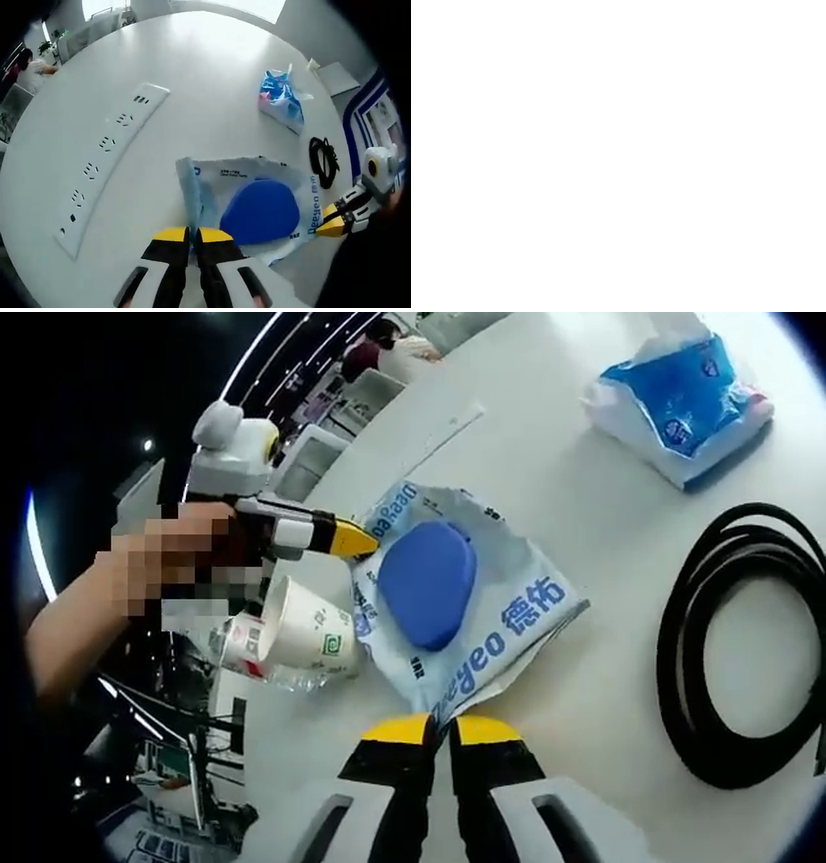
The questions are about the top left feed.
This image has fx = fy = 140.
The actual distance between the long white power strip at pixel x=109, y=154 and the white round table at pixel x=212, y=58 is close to 30.6 cm.
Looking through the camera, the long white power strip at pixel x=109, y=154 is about 17.3 cm away.
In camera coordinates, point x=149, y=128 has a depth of 18.9 cm.
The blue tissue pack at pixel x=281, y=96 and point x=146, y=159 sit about 24.6 cm from each other.
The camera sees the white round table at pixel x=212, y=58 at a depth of 25.9 cm.
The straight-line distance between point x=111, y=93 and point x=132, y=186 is 19.9 cm.
